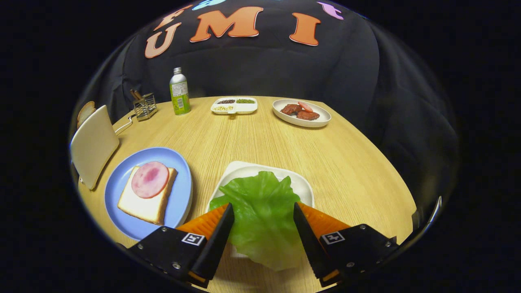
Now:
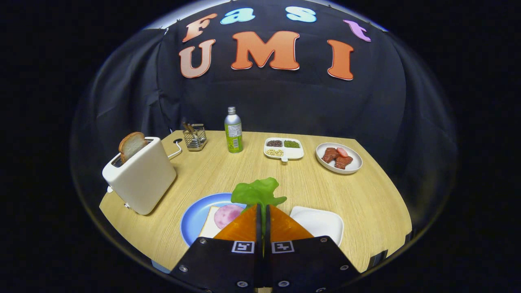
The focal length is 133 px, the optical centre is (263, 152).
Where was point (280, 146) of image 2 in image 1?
[231, 103]
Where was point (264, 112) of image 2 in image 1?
[219, 77]
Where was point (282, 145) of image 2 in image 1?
[234, 102]
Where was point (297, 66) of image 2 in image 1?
[256, 33]
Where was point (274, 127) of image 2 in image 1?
[232, 91]
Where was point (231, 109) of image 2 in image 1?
[176, 69]
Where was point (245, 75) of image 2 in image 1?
[203, 46]
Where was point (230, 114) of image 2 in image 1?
[175, 74]
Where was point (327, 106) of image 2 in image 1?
[289, 68]
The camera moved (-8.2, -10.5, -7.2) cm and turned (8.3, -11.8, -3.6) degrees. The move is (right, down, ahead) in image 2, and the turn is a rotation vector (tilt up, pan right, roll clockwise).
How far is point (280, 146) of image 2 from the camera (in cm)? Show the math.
Match in image 1: (231, 103)
Lens distortion: too large to triangulate
Depth by eye ≈ 55.1 cm
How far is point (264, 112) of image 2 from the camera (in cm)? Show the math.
Match in image 1: (219, 77)
Lens distortion: too large to triangulate
Depth by eye ≈ 72.2 cm
